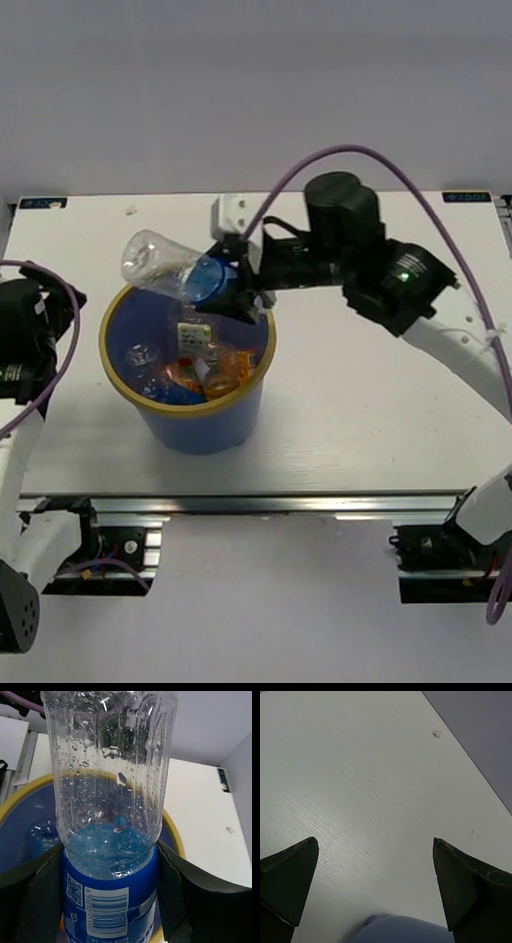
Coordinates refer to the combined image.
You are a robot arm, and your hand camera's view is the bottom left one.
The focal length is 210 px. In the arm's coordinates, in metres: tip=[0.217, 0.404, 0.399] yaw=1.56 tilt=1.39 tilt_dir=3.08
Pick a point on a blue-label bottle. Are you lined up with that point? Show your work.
Blue-label bottle: at (109, 901)
Where the gripper would land if lowered straight down: (113, 843)
Error right in the picture ≈ -0.010 m
Error up in the picture ≈ -0.043 m
Picture right, in the arm's axes = (cos(yaw), sin(yaw)) = (cos(1.56), sin(1.56)) = (0.011, 1.000)
Picture up, in the arm's axes = (-sin(yaw), cos(yaw)) = (-1.000, 0.011)
Move = error right × picture right + error up × picture up = -0.010 × (0.011, 1.000) + (-0.043) × (-1.000, 0.011) = (0.043, -0.010) m
Goal = tip + move = (0.217, 0.404) + (0.043, -0.010) = (0.260, 0.394) m
Length of the move = √(0.043² + (-0.010)²) = 0.044 m
Lined up (within 0.02 m)? 0.044 ≥ 0.02, so no
